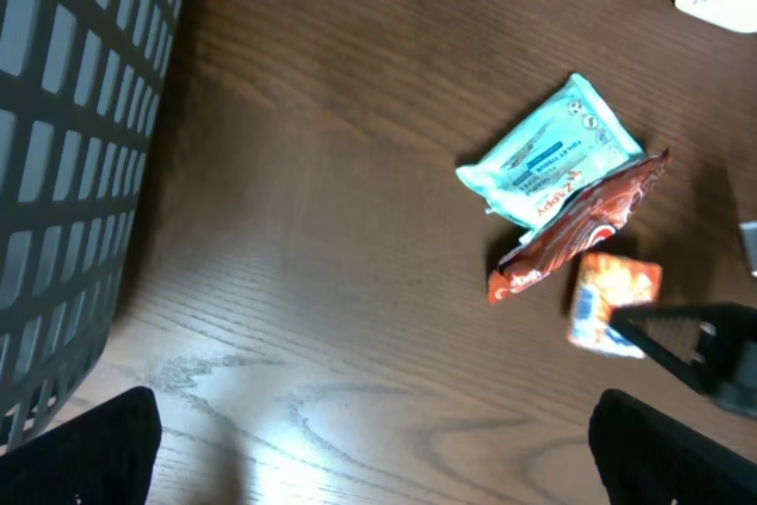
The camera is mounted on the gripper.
How much does the wrist need to advance for the fingertips to be even with the orange snack packet located at (x=618, y=281)? Round it. Write numbers in words.
Answer:
twenty-four centimetres
Is the orange snack packet located at (x=618, y=281) on the gripper's right or left side?
Answer:
right
